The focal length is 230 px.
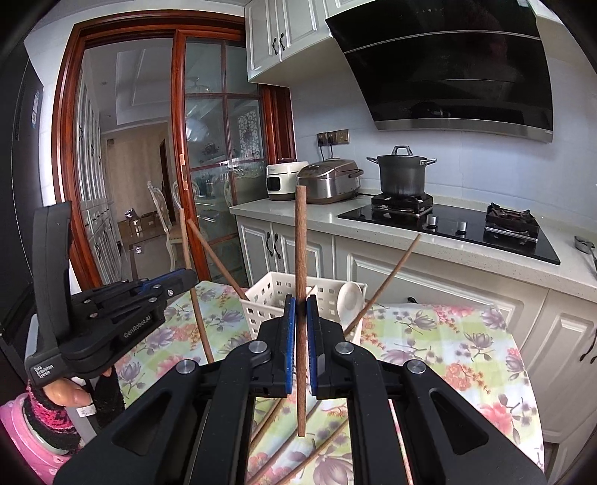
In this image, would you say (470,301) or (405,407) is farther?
(470,301)

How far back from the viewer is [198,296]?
1.889 feet

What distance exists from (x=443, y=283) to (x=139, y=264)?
3.65 meters

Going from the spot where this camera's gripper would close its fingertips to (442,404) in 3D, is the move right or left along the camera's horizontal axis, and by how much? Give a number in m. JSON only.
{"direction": "right", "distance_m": 0.043}

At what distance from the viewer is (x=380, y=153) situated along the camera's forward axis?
45.51 inches

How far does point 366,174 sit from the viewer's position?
4.145 feet

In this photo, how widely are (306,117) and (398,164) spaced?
0.97 m

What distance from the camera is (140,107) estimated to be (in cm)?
311.4

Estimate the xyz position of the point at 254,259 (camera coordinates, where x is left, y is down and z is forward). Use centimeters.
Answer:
(27.0, 7.4, 135.2)

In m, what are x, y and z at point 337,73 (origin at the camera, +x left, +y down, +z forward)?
(-0.233, -1.083, 1.128)

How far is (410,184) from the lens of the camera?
77.1cm

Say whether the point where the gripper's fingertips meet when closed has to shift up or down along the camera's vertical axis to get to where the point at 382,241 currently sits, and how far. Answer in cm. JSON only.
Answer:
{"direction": "up", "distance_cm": 5.3}

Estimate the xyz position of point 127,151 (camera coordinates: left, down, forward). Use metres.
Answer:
(4.090, -2.262, 3.980)

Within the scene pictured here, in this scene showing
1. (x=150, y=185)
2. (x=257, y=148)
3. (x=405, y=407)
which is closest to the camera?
(x=405, y=407)

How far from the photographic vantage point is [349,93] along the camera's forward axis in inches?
44.77

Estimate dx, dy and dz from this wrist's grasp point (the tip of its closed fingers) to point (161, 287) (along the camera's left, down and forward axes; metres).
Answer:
(0.118, -0.002, 0.039)

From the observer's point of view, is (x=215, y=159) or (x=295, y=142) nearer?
(x=215, y=159)

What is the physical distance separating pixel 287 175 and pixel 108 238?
7.692ft

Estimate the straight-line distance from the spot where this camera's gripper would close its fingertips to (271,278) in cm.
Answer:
22.5

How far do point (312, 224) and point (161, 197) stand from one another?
7.771 ft

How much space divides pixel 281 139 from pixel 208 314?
1473mm

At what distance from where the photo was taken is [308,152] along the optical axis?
153.9cm

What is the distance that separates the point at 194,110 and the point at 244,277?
1272 millimetres

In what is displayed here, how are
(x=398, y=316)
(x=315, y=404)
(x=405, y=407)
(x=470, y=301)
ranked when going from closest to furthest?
(x=405, y=407) → (x=315, y=404) → (x=398, y=316) → (x=470, y=301)

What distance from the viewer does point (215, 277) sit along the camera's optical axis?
1.56m

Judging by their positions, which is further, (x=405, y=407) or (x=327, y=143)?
(x=327, y=143)

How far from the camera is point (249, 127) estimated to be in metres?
1.48
